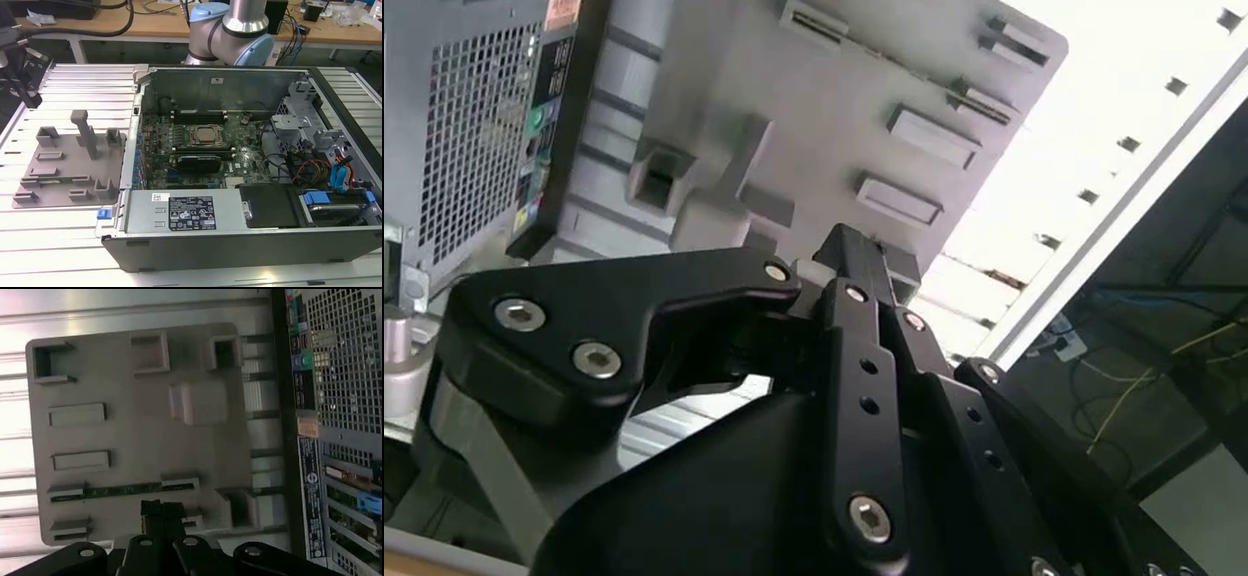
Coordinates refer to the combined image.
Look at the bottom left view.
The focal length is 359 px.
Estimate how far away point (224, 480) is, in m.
0.358
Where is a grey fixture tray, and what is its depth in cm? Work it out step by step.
Location: (122, 394)
Endpoints: (32, 442), (247, 423)
Size in the image = √((247 − 32)² + (442 − 423)²) = 216 px
Real size ≈ 21.7 cm
Distance from the camera = focal length × real size ÷ size in the image = 359 × 21.7 ÷ 216 = 36.1 cm
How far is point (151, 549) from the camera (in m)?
0.105
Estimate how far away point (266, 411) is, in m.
0.369
